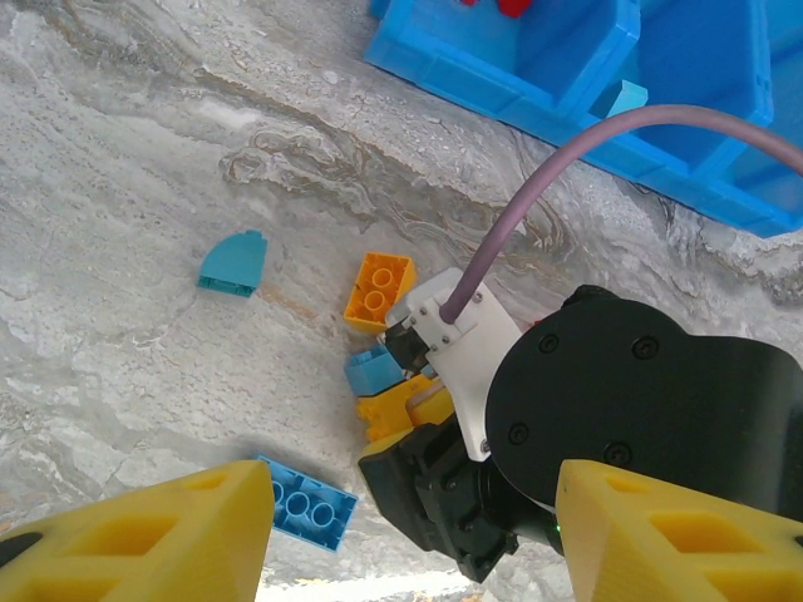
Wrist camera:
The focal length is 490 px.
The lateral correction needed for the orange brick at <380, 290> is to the left.
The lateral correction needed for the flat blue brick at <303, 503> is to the left.
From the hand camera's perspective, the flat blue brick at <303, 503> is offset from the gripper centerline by 14.7 cm down.
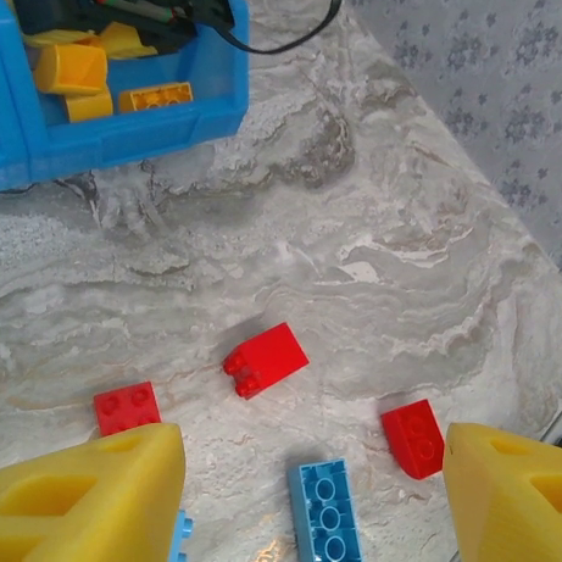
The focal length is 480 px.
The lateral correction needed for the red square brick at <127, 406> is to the left.
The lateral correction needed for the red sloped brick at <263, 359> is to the left.
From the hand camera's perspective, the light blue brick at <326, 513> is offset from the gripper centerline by 18.6 cm down.
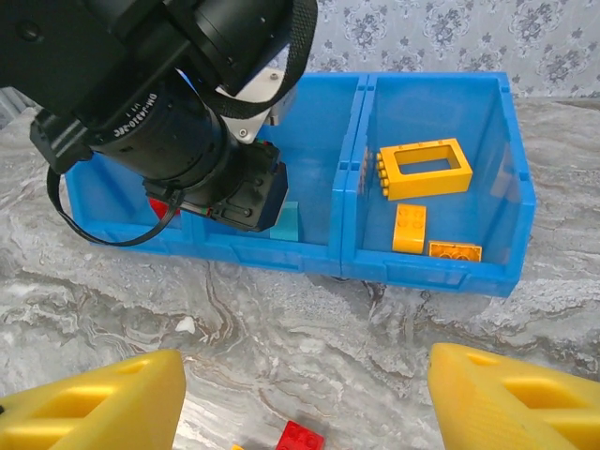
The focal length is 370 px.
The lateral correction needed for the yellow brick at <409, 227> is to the right.
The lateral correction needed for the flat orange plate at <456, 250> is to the right.
